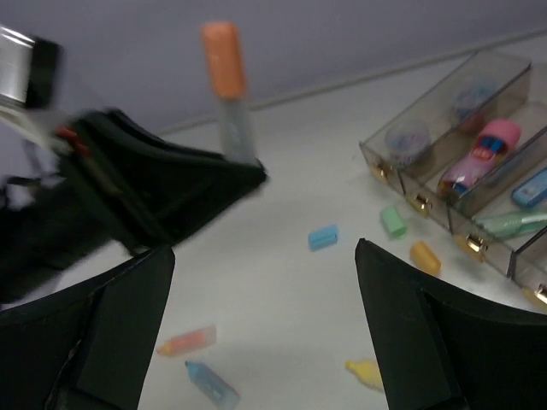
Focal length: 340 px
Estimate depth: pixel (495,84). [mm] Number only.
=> 442
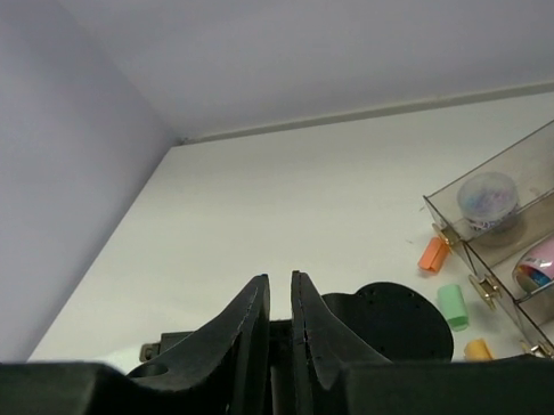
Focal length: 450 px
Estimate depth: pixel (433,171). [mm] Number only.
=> 587
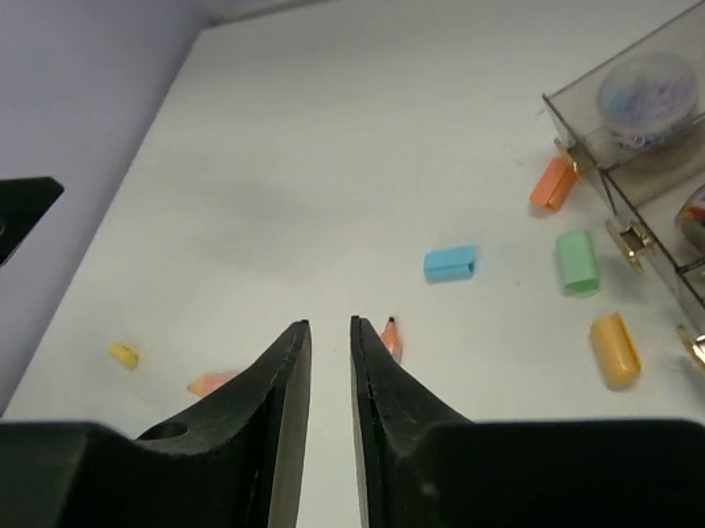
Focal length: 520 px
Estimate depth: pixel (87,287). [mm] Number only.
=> 748
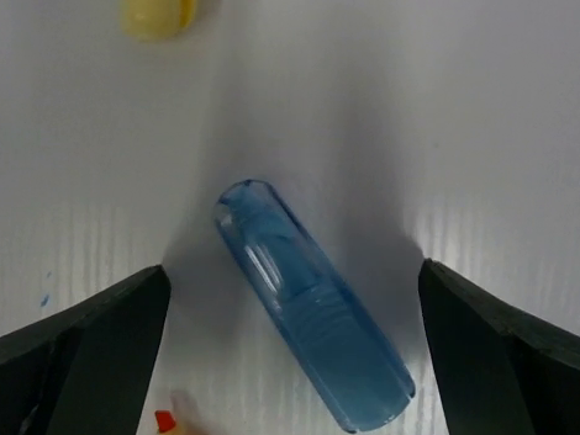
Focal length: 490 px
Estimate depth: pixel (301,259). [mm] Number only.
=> 140
